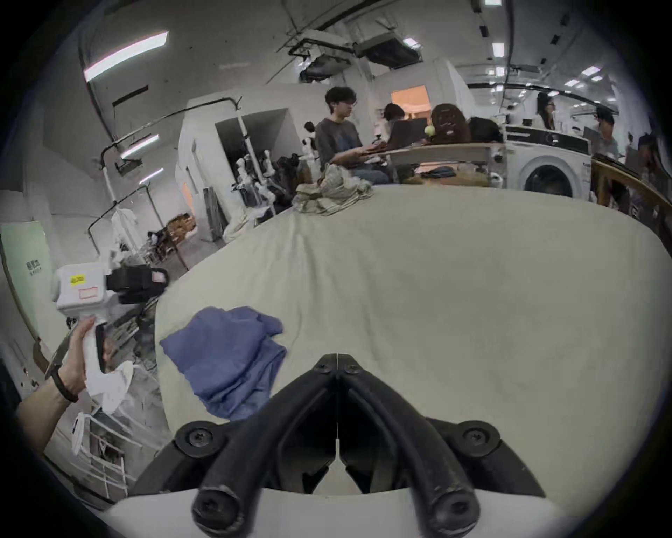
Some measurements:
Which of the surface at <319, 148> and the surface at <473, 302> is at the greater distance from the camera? My answer is the surface at <319, 148>.
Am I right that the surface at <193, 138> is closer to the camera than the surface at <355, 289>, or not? No.
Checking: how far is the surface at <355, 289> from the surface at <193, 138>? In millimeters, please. Somewhere around 4727 millimetres.
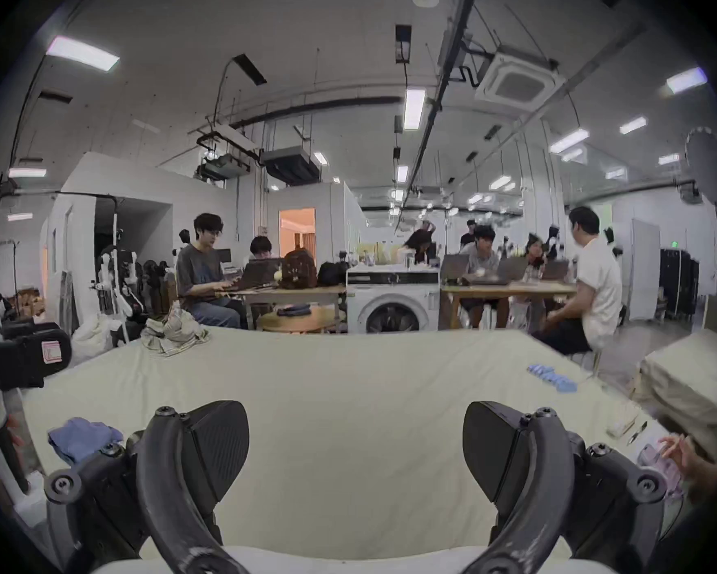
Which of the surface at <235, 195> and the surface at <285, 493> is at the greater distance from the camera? My answer is the surface at <235, 195>.
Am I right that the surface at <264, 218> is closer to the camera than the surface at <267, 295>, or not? No.
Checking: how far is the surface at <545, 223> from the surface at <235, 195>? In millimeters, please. Somewhere around 8540 millimetres.
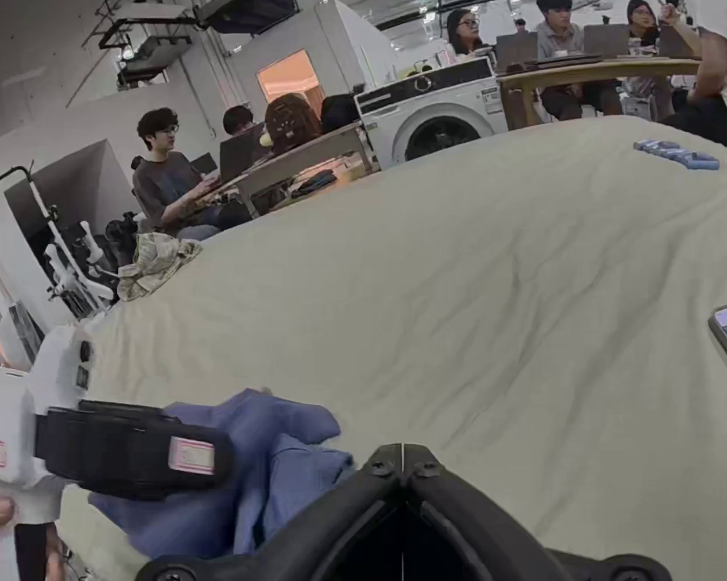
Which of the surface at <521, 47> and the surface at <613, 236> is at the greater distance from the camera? My answer is the surface at <521, 47>.
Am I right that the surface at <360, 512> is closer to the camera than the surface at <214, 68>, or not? Yes.
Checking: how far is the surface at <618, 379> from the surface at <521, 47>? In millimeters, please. Somewhere around 1836 millimetres.
